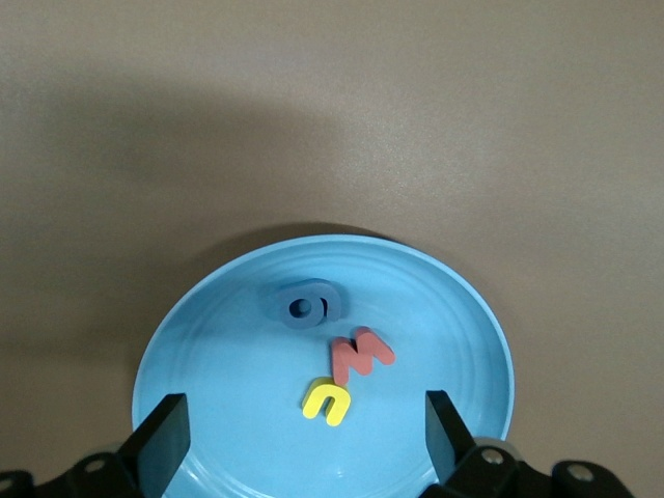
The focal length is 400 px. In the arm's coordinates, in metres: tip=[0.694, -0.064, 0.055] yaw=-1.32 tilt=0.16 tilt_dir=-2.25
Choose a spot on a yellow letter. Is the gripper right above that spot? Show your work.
Yellow letter: at (324, 388)
Spot straight below the gripper: (303, 338)
Offset right in the picture ≈ 0.011 m
Offset up in the picture ≈ -0.027 m
Picture right, in the arm's axes = (cos(yaw), sin(yaw)) = (cos(-1.32), sin(-1.32)) = (0.248, -0.969)
Picture up, in the arm's axes = (-sin(yaw), cos(yaw)) = (0.969, 0.248)
Move = offset right · picture right + offset up · picture up = 0.011 · (0.248, -0.969) + (-0.027) · (0.969, 0.248) = (-0.023, -0.017) m
Goal = tip + move = (0.694, -0.064) + (-0.023, -0.017) = (0.671, -0.081) m
Distance to move = √((-0.023)² + (-0.017)²) = 0.029 m
Lined up (within 0.02 m)? 0.029 ≥ 0.02, so no
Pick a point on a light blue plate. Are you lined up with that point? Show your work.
Light blue plate: at (222, 348)
Spot straight below the gripper: (303, 338)
Offset right in the picture ≈ -0.043 m
Offset up in the picture ≈ -0.001 m
Picture right, in the arm's axes = (cos(yaw), sin(yaw)) = (cos(-1.32), sin(-1.32)) = (0.248, -0.969)
Picture up, in the arm's axes = (-sin(yaw), cos(yaw)) = (0.969, 0.248)
Move = offset right · picture right + offset up · picture up = -0.043 · (0.248, -0.969) + (-0.001) · (0.969, 0.248) = (-0.012, 0.041) m
Goal = tip + move = (0.694, -0.064) + (-0.012, 0.041) = (0.682, -0.023) m
Distance to move = √((-0.012)² + 0.041²) = 0.043 m
Lined up (within 0.02 m)? 0.043 ≥ 0.02, so no
